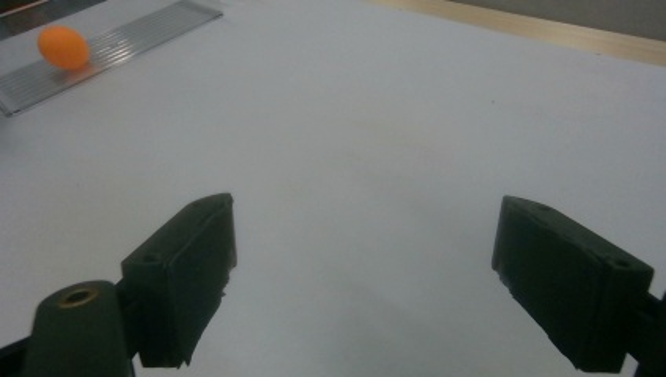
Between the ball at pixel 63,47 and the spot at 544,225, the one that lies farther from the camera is the ball at pixel 63,47.
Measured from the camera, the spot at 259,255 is 7.7 inches away.
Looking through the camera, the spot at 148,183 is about 9.5 inches away.
